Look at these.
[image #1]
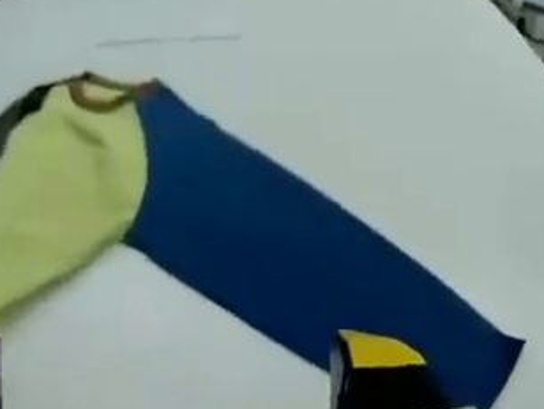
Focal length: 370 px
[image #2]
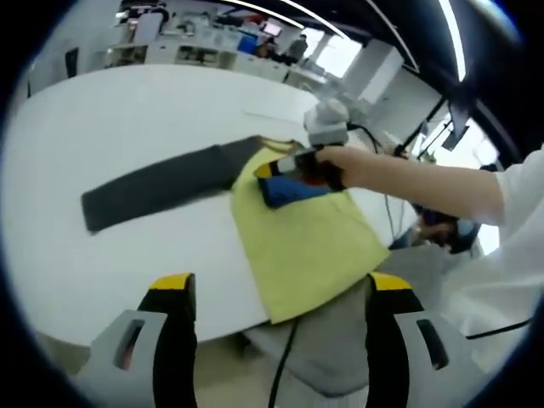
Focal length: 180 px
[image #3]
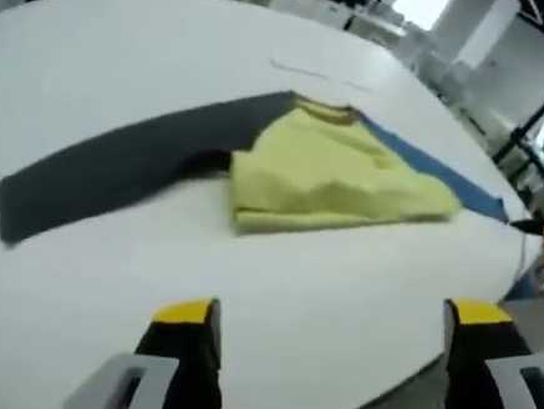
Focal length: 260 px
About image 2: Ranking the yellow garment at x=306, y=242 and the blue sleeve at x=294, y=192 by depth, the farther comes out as the blue sleeve.
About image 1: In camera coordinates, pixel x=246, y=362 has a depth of 22.2 cm.
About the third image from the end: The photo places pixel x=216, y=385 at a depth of 21.2 cm.
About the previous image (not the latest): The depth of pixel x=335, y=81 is 226.6 cm.
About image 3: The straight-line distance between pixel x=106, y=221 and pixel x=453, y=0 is 520.9 cm.
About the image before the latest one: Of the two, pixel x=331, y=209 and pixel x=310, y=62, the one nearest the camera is pixel x=331, y=209.
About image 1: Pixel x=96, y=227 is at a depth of 28.1 cm.
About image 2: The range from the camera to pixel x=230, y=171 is 36.2 cm.
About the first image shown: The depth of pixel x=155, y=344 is 22.8 cm.
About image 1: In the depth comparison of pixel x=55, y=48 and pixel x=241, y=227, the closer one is pixel x=241, y=227.
